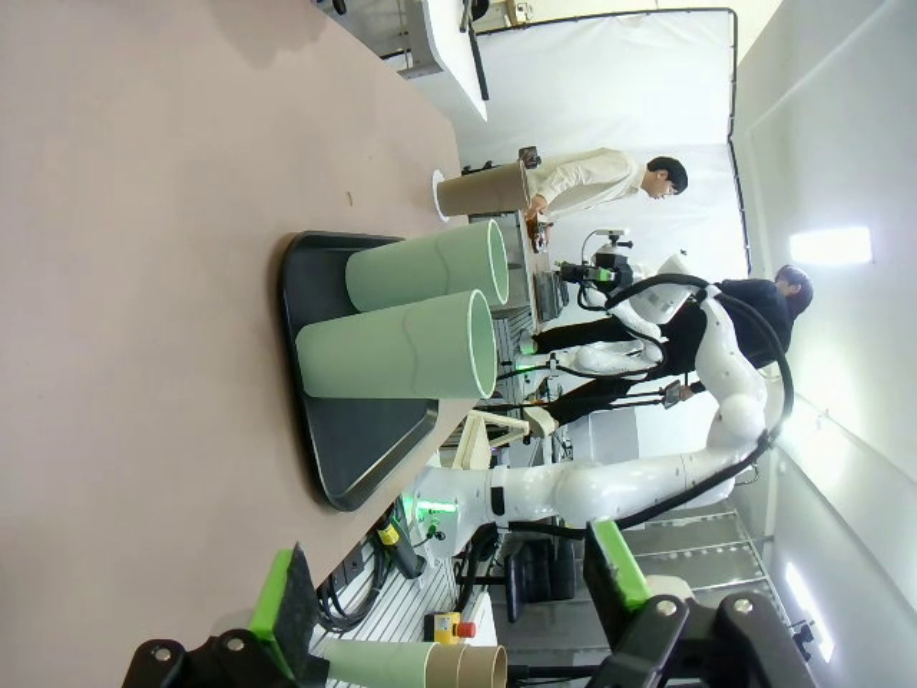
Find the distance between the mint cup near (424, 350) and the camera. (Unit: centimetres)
36.9 centimetres, roughly.
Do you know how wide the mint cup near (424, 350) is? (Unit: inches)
About 2.7 inches.
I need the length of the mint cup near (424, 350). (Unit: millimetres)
Around 164 millimetres long.
